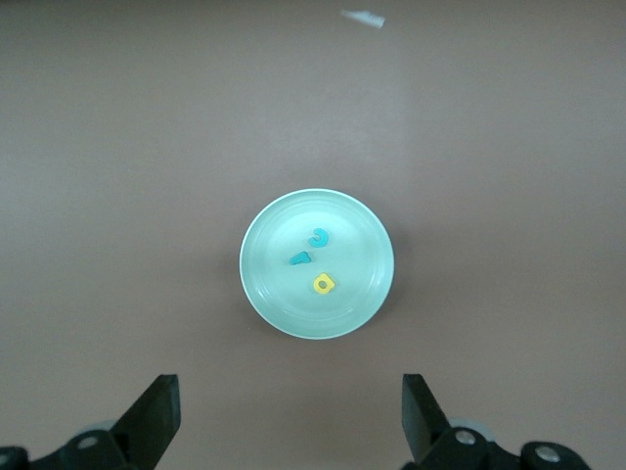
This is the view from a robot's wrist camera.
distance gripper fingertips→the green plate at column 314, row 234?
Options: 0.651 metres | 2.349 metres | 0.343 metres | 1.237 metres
0.343 metres
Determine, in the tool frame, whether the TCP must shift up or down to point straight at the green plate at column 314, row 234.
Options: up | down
up
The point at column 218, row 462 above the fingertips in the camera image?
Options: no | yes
no
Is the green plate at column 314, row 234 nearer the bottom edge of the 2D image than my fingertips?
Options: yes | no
no
